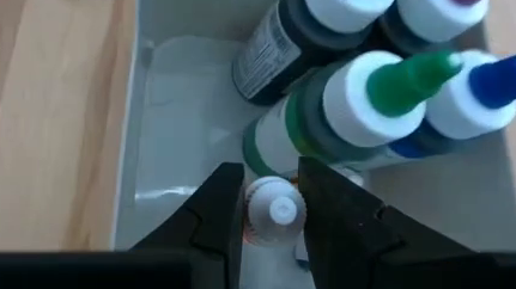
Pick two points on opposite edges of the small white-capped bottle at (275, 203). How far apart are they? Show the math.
True size: about 1.6 cm
Edges: (275, 177), (275, 245)
Size in the image = 245 - 177 = 68 px
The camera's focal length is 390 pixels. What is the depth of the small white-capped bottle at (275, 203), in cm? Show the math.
Distance = focal length * true size / size in the image = 390 * 1.6 / 68 = 9.2 cm
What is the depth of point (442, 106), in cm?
12.4
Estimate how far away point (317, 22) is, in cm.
13.3
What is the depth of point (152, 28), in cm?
17.4
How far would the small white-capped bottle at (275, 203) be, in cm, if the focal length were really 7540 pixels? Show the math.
Distance = focal length * true size / size in the image = 7540 * 1.6 / 68 = 177.4 cm
